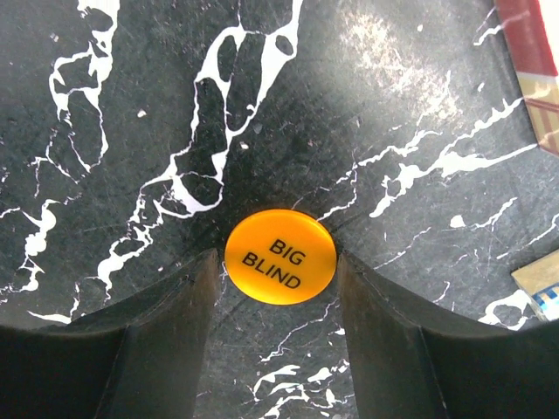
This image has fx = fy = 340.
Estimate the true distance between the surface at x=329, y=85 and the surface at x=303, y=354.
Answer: roughly 13.6 centimeters
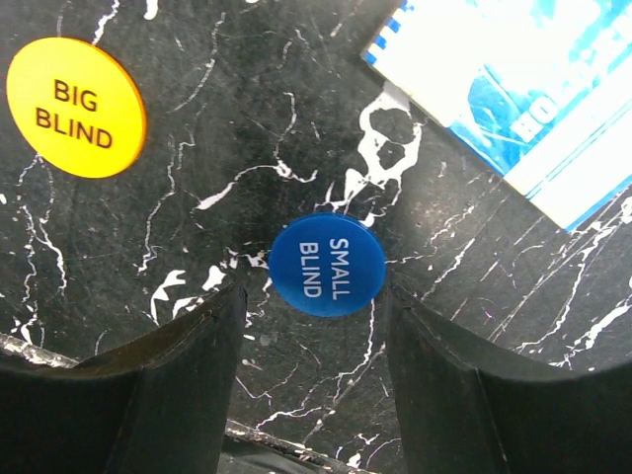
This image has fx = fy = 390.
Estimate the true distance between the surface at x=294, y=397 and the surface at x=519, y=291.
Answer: roughly 12.4 centimeters
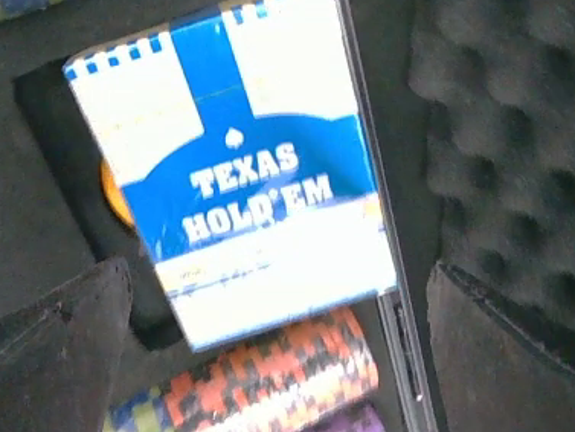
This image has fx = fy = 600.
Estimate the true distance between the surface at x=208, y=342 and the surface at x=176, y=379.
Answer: roughly 2.2 centimeters
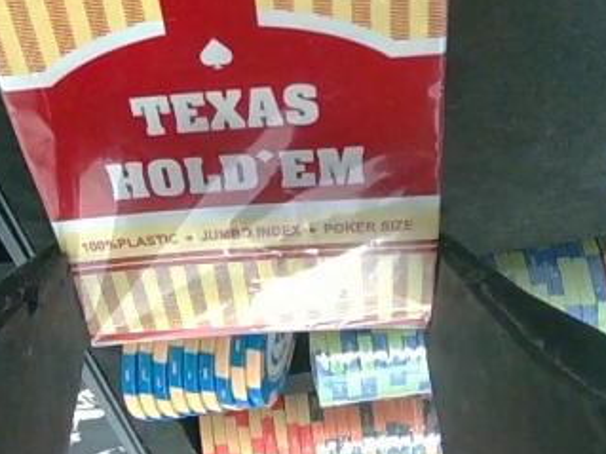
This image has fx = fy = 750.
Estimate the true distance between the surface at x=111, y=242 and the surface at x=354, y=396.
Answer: roughly 7.4 centimeters
